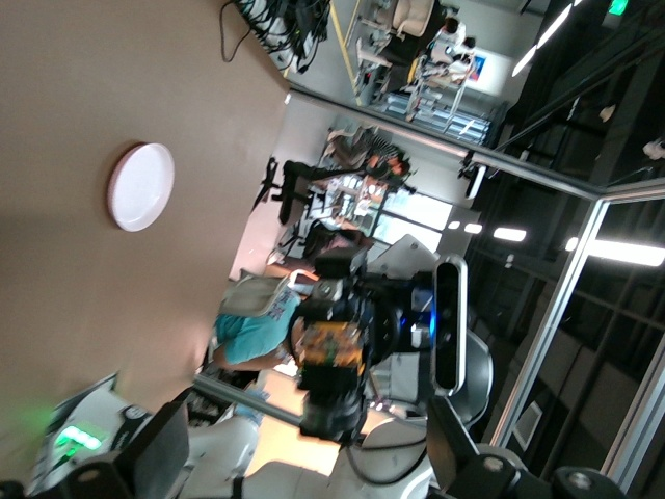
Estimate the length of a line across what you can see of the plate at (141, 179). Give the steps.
Actual size ≈ 18.8 cm
Edges: (125, 230), (154, 143)
Apparent size = √((154 − 125)² + (230 − 143)²) = 92 px
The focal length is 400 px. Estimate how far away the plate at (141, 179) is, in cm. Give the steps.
Distance from the camera = focal length × actual size ÷ apparent size = 400 × 18.8 ÷ 92 = 81.7 cm
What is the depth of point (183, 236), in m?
1.097
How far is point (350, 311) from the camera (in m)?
0.304
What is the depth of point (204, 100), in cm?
95.1
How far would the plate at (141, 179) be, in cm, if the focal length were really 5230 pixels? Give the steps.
Distance from the camera = focal length × actual size ÷ apparent size = 5230 × 18.8 ÷ 92 = 1068.7 cm
